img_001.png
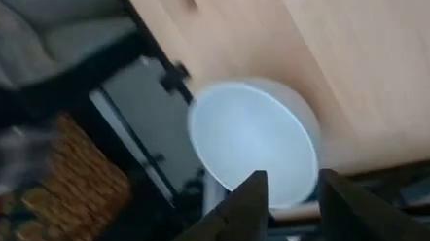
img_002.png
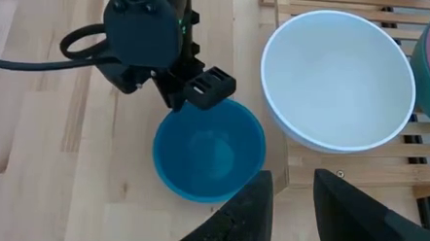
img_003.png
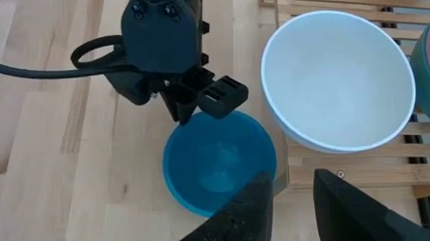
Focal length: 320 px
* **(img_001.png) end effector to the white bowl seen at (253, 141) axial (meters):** 0.239
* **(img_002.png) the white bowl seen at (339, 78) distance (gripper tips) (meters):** 0.260
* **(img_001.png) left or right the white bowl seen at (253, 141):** left
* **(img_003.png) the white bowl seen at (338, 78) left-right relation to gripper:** right
